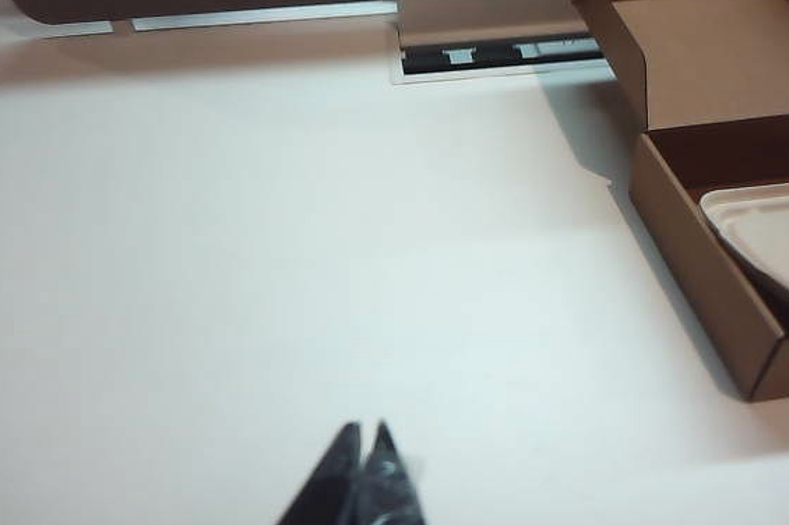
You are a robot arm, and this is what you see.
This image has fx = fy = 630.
The brown cardboard paper box at (696, 277) left of the gripper? True or false? Answer: false
How far past the fingertips, in the pointing direction, is the brown cardboard paper box at (696, 277)? (in cm) Digits only. Answer: 27.2
